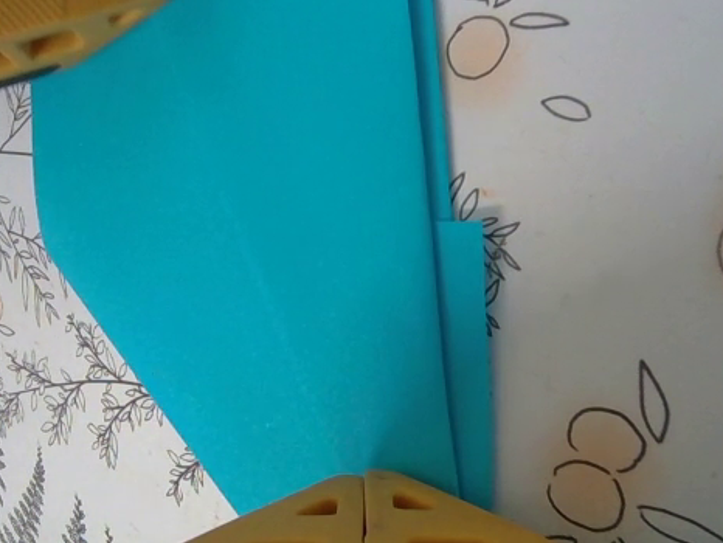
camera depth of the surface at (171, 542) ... 4.9 inches
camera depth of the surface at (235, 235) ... 4.0 inches
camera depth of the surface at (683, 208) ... 2.7 inches
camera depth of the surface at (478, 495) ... 3.3 inches
